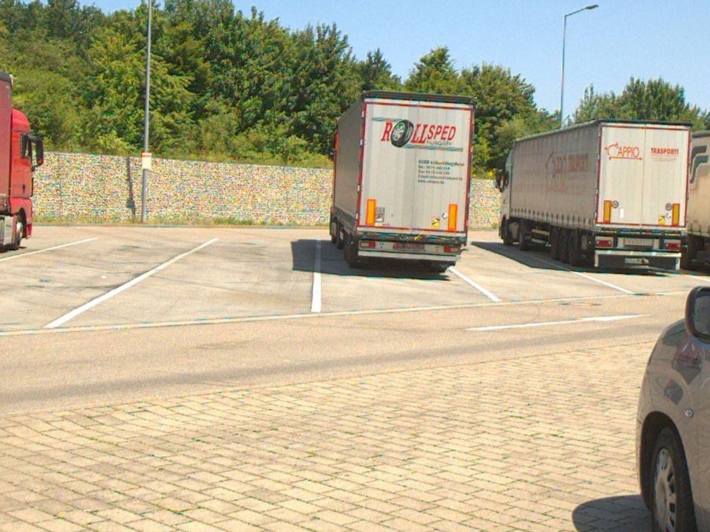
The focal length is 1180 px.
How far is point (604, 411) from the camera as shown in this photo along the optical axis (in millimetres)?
8885

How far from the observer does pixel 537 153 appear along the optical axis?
134 feet

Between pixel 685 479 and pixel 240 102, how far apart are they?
171 ft

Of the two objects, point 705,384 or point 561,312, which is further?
point 561,312

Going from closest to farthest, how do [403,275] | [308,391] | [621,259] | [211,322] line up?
[308,391]
[211,322]
[403,275]
[621,259]

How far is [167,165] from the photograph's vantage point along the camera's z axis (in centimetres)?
4963

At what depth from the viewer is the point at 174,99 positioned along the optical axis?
2073 inches

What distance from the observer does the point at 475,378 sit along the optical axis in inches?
403

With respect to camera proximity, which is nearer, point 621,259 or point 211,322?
point 211,322

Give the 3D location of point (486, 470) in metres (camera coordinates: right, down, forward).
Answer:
(0.74, 1.10, 6.74)

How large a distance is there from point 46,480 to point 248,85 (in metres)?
51.4

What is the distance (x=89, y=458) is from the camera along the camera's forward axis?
6.65 meters

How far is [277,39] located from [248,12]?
10.6 ft

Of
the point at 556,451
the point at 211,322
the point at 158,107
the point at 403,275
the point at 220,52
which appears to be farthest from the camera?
the point at 220,52

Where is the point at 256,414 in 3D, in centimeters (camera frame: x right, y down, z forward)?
(-69, 98, 822)

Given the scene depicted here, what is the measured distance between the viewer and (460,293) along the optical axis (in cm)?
2374

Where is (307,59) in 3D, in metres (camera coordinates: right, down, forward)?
(-2.46, -10.11, 60.39)

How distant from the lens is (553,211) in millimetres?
37670

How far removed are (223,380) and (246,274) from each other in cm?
1505

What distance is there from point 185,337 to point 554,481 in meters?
8.56

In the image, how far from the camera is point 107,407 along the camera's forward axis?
8.23 meters

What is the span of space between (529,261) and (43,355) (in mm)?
24674

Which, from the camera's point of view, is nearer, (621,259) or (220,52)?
(621,259)
